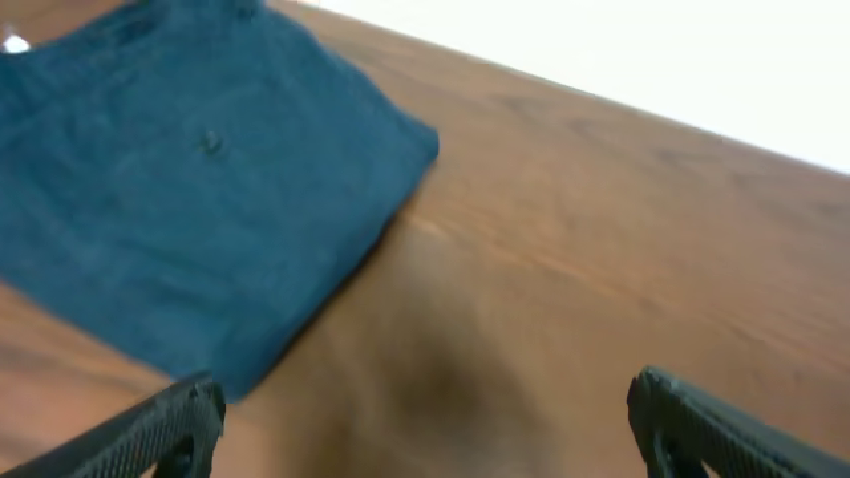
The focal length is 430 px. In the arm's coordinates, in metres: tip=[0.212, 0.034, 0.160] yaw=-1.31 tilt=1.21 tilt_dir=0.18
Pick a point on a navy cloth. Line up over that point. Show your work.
Navy cloth: pixel (214, 159)
Going straight down, the gripper lands: below the picture
Gap right in the picture ≈ -0.114 m
Gap up in the picture ≈ 0.174 m
Picture right, in the arm's axes = (cos(yaw), sin(yaw)) = (cos(-1.31), sin(-1.31)) = (0.258, -0.966)
Picture up, in the arm's axes = (-sin(yaw), cos(yaw)) = (0.966, 0.258)
Move = gap right × picture right + gap up × picture up = -0.114 × (0.258, -0.966) + 0.174 × (0.966, 0.258) = (0.139, 0.155) m
New position = tip + move = (0.212, 0.034) + (0.139, 0.155) = (0.351, 0.189) m
Distance to move = √(0.139² + 0.155²) = 0.208 m
Lined up already (within 0.02 m)? 0.208 ≥ 0.02, so no
